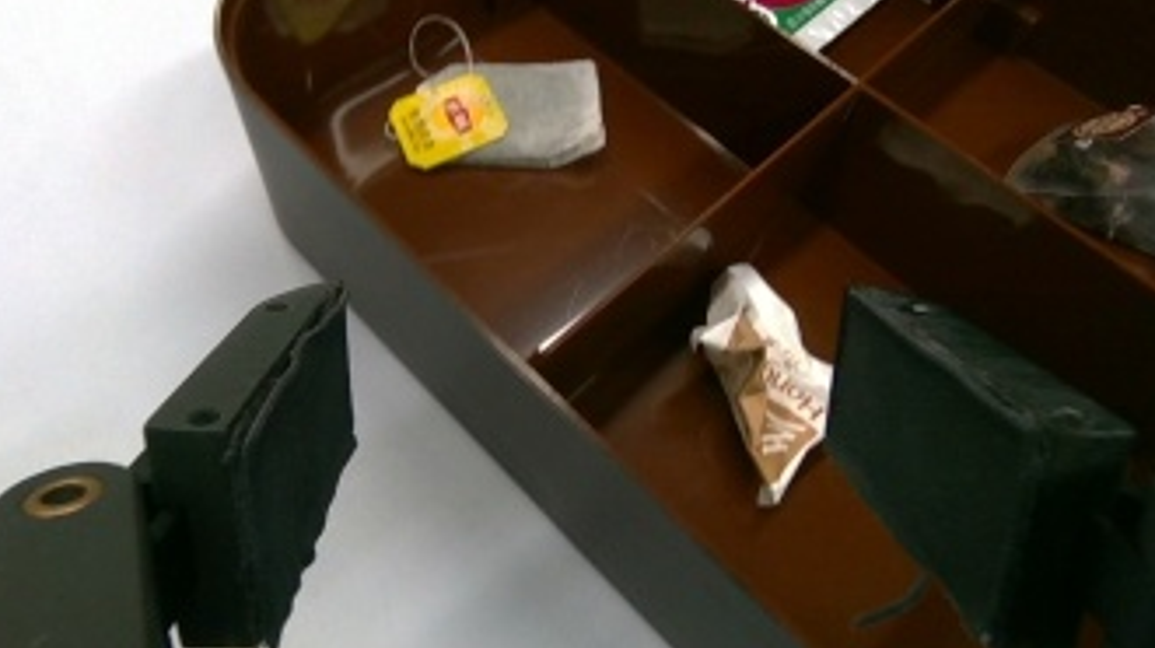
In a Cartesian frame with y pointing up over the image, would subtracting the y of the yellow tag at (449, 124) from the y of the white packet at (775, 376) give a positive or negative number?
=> negative
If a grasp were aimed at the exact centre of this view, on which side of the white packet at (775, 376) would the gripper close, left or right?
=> left
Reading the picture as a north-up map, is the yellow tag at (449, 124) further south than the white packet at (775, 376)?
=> no
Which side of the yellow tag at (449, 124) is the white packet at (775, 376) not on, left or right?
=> left
